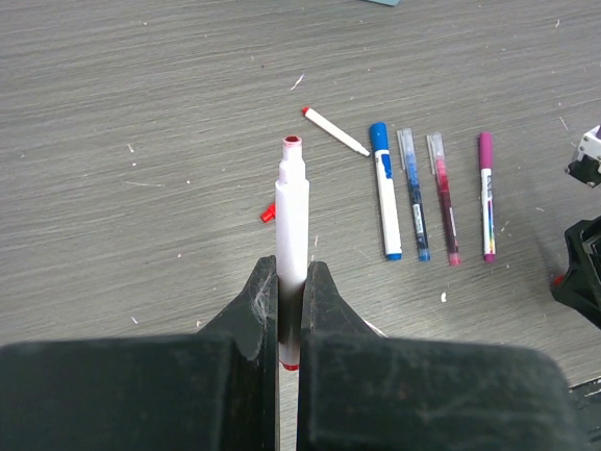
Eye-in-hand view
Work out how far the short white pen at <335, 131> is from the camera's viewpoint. 0.422 metres.
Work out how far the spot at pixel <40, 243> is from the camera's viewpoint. 0.368 metres.
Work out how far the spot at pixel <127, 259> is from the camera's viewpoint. 0.375 metres.
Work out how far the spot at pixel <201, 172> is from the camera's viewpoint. 0.402 metres.
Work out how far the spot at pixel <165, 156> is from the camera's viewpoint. 0.401 metres.
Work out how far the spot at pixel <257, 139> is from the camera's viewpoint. 0.417 metres.
